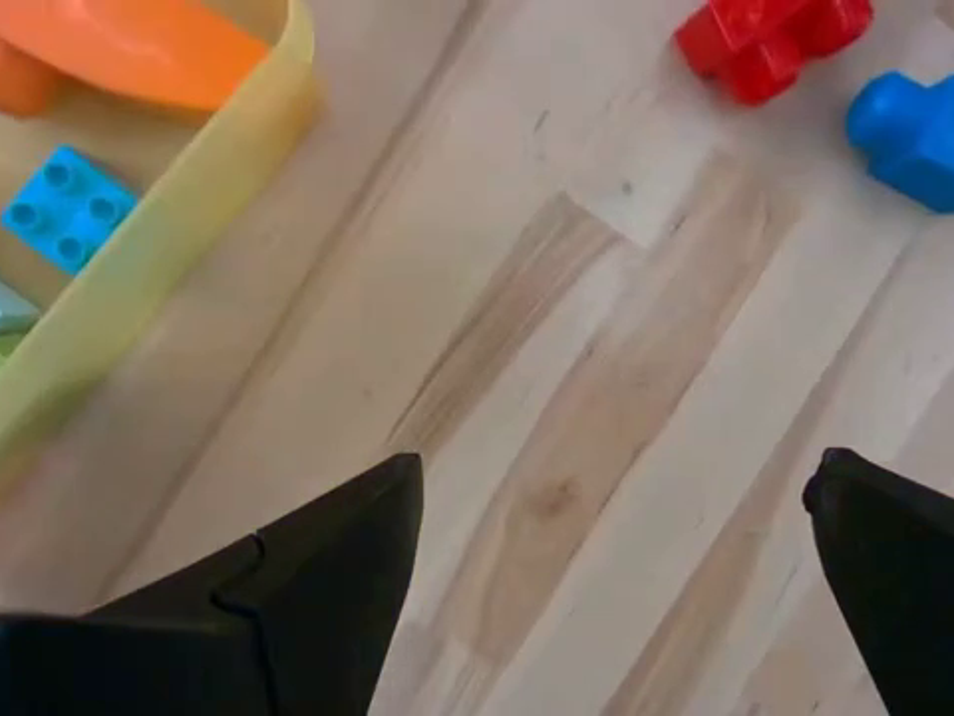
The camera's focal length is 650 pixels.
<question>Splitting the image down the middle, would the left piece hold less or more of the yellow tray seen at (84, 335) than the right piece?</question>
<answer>more</answer>
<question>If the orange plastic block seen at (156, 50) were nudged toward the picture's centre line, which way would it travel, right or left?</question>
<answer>right</answer>
